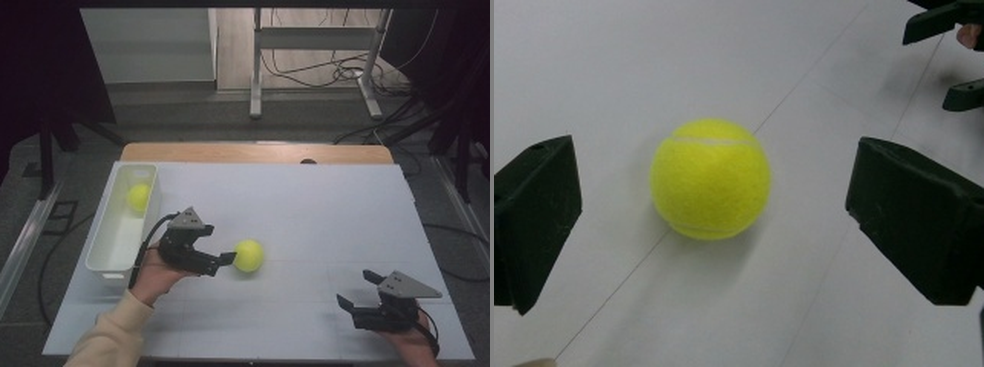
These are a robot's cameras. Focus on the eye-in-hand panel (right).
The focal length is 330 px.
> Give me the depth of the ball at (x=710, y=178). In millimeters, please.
157 mm
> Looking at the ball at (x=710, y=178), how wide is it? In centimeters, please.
6.2 cm
